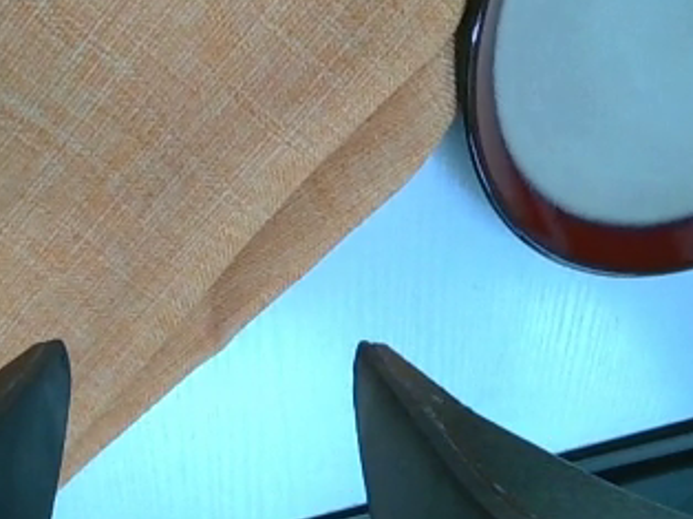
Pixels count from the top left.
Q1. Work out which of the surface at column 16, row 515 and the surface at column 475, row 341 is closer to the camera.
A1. surface at column 16, row 515

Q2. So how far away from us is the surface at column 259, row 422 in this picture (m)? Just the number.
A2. 0.336

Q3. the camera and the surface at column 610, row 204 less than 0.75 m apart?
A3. yes

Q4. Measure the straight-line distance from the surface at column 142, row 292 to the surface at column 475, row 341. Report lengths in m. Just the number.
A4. 0.143

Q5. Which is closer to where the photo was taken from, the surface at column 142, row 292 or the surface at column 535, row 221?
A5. surface at column 142, row 292

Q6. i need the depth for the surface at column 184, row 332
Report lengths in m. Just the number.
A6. 0.292

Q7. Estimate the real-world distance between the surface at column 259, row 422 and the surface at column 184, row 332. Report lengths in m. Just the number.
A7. 0.062

